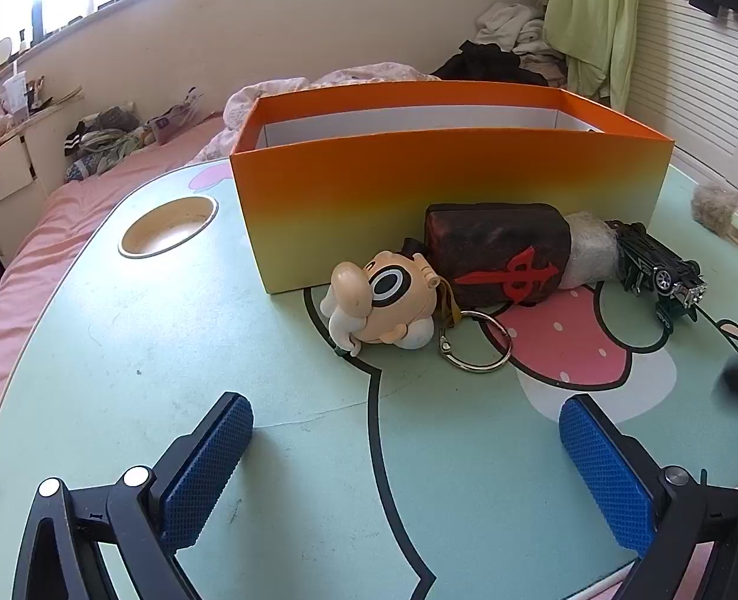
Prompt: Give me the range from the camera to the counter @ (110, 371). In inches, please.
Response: Roughly 5.2 in

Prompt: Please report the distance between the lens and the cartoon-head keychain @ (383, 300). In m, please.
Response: Roughly 0.116 m

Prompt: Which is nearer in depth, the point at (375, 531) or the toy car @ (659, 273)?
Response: The point at (375, 531)

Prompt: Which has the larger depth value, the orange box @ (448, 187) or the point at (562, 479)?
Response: The orange box @ (448, 187)

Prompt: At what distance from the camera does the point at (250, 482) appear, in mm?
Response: Roughly 99 mm

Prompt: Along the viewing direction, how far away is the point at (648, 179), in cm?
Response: Roughly 14.3 cm

